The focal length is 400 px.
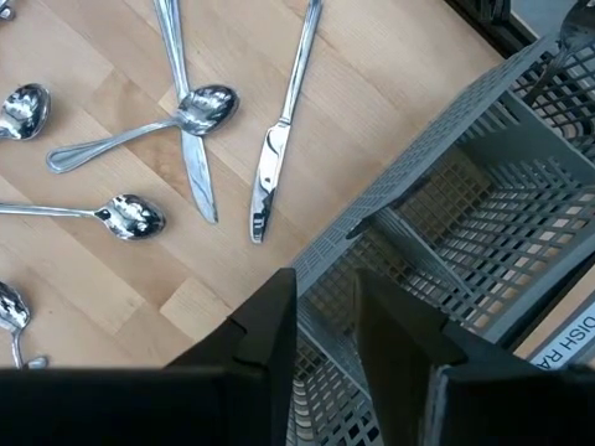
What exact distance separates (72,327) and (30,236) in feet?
0.298

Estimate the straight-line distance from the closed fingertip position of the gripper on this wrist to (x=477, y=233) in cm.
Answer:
25.7

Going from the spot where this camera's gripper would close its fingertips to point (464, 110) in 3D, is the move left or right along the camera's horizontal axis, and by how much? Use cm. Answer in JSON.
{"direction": "right", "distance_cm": 10.2}

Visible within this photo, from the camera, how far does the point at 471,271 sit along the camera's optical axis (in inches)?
11.41

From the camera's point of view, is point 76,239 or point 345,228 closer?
point 345,228

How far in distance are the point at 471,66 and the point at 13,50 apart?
0.410m

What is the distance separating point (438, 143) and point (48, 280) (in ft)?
1.130

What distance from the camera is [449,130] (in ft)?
0.823

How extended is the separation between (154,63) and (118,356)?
26.6 cm

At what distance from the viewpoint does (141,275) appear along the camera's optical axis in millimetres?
363

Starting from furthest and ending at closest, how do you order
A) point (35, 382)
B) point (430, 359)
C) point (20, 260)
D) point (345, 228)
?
point (20, 260), point (345, 228), point (430, 359), point (35, 382)

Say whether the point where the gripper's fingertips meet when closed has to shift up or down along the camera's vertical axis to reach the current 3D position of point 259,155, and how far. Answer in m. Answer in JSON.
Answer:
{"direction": "up", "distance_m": 0.079}

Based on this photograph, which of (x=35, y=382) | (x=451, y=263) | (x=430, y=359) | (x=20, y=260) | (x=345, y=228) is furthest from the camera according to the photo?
(x=20, y=260)

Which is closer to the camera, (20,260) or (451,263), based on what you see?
(451,263)

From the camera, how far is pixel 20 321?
35.1cm

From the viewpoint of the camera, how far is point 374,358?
93 mm

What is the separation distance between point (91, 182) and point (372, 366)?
13.26 inches

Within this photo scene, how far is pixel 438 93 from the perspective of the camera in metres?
0.369

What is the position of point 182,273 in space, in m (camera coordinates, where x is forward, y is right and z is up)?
(0.365, -0.104, -0.045)

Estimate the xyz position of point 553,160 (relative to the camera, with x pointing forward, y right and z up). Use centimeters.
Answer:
(27.5, 17.3, 4.2)

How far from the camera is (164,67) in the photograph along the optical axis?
354 mm

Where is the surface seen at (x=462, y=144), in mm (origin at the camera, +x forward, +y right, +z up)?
(351, 143, 68)

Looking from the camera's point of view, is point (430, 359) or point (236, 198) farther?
point (236, 198)

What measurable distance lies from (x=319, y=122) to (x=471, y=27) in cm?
16.4

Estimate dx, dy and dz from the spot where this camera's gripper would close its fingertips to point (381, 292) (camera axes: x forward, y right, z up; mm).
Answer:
(-21, 10, 3)

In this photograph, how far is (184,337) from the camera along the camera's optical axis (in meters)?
0.368

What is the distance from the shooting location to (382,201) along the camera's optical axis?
0.237 m
